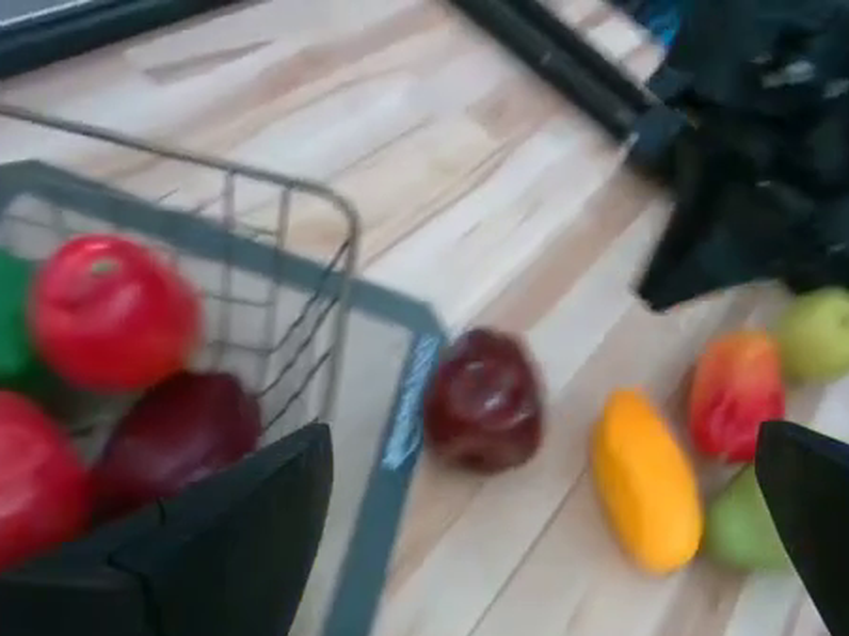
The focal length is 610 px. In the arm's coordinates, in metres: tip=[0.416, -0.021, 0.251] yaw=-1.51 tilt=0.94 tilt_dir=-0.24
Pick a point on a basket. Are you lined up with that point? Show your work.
Basket: at (8, 177)
Spot straight below the gripper: (327, 614)
Error right in the image ≈ -0.218 m
Error up in the image ≈ 0.227 m
Image right, in the arm's axes = (cos(yaw), sin(yaw)) = (cos(-1.51), sin(-1.51)) = (0.061, -0.998)
Image up, in the arm's axes = (-sin(yaw), cos(yaw)) = (0.998, 0.061)
Move = error right · image right + error up · image up = -0.218 · (0.061, -0.998) + 0.227 · (0.998, 0.061) = (0.213, 0.231) m
New position = tip + move = (0.416, -0.021) + (0.213, 0.231) = (0.629, 0.210) m
Distance to move = √(0.213² + 0.231²) = 0.314 m
Lined up (within 0.02 m)? 0.314 ≥ 0.02, so no
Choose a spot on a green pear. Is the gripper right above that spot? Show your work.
Green pear: at (829, 328)
Spot straight below the gripper: (327, 614)
Error right in the image ≈ 0.350 m
Error up in the image ≈ 0.216 m
Image right, in the arm's axes = (cos(yaw), sin(yaw)) = (cos(-1.51), sin(-1.51)) = (0.061, -0.998)
Image up, in the arm's axes = (-sin(yaw), cos(yaw)) = (0.998, 0.061)
Move = error right · image right + error up · image up = 0.350 · (0.061, -0.998) + 0.216 · (0.998, 0.061) = (0.237, -0.336) m
New position = tip + move = (0.416, -0.021) + (0.237, -0.336) = (0.653, -0.357) m
Distance to move = √(0.237² + (-0.336)²) = 0.411 m
Lined up (within 0.02 m)? 0.411 ≥ 0.02, so no
